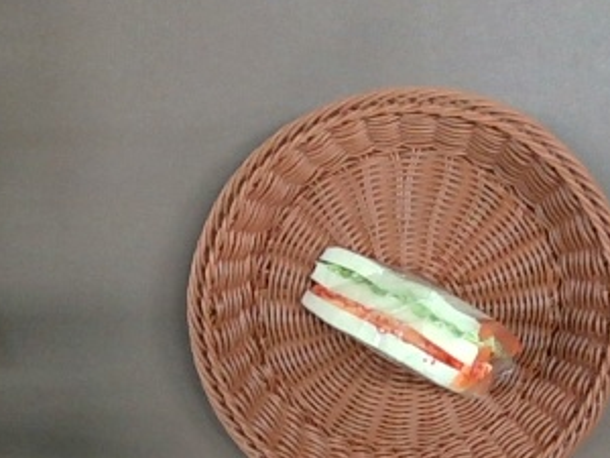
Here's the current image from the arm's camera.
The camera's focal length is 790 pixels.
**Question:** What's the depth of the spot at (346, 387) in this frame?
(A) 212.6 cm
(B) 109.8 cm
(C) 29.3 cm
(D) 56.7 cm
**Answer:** (D) 56.7 cm

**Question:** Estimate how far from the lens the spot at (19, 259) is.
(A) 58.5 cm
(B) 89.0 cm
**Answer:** (A) 58.5 cm

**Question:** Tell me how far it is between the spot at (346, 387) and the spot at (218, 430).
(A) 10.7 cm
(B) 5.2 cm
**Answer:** (A) 10.7 cm

